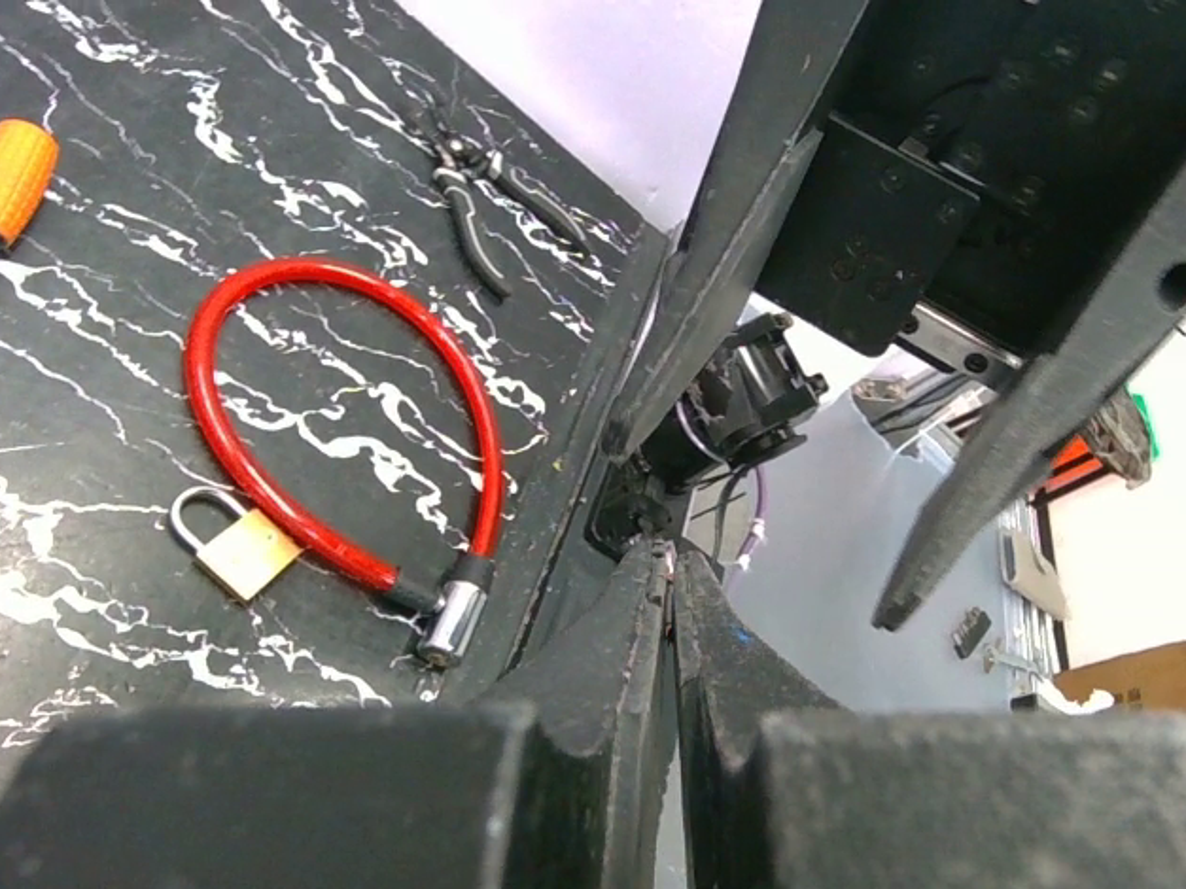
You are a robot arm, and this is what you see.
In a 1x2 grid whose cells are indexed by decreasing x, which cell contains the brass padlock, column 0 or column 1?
column 1

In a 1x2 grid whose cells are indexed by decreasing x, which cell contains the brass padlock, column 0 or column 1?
column 1

